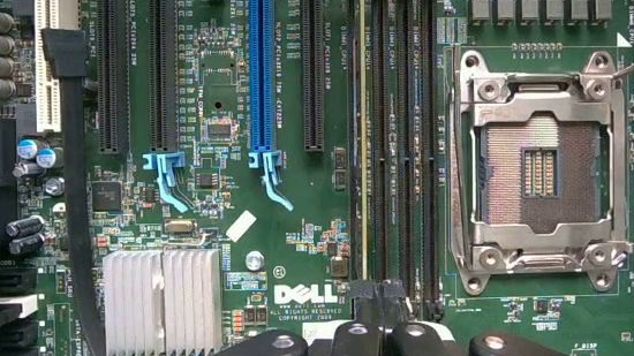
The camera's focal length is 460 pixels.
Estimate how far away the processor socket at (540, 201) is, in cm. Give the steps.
Actual size: about 8.3 cm
Endpoints: (539, 74), (542, 272)
Apparent size = sqrt((542 - 539)^2 + (272 - 74)^2) = 198 px
Depth = focal length * actual size / apparent size = 460 * 8.3 / 198 = 19.3 cm
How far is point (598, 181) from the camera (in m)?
0.19
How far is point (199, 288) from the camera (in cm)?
18.2
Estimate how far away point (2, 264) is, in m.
0.19
